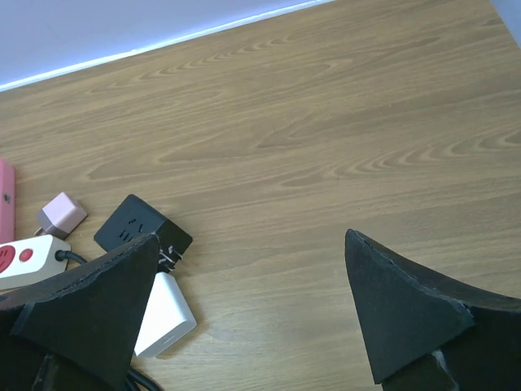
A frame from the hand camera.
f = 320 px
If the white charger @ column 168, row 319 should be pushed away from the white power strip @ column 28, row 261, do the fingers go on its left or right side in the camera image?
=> Left
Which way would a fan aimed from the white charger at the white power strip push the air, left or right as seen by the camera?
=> Left
